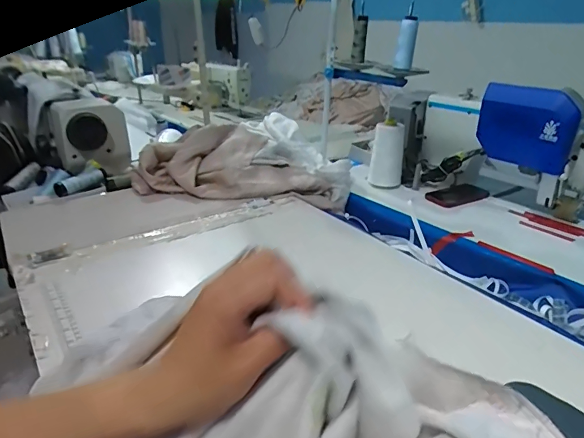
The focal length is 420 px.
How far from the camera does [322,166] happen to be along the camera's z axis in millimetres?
1136

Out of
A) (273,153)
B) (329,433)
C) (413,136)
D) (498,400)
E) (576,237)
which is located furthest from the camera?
(413,136)

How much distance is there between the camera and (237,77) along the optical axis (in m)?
2.202

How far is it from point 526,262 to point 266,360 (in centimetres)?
70.2

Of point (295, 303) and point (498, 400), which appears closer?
point (295, 303)

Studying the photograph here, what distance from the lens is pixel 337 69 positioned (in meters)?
1.137

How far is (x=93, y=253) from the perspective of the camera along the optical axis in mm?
685

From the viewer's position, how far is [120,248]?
702 mm

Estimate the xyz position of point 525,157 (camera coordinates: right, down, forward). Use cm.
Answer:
(51.3, -13.6, 92.1)

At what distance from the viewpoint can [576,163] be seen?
919mm

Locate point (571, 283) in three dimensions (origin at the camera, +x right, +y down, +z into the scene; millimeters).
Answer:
(490, 113, 735)

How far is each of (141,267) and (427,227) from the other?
2.007 feet

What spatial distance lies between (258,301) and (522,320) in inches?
17.77

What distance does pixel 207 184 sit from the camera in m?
0.924

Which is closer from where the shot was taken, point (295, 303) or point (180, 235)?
point (295, 303)

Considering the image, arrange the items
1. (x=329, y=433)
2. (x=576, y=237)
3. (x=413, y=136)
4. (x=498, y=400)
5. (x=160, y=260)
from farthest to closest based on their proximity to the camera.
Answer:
(x=413, y=136), (x=576, y=237), (x=160, y=260), (x=498, y=400), (x=329, y=433)

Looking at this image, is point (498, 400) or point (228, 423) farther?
point (498, 400)

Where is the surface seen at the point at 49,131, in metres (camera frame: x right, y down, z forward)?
(-0.577, -0.209, 0.999)

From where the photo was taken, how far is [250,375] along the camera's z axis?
262 mm

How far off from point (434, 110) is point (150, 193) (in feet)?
2.637

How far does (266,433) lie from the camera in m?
0.256

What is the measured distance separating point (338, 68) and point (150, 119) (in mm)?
1036

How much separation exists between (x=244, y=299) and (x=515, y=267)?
71.1cm
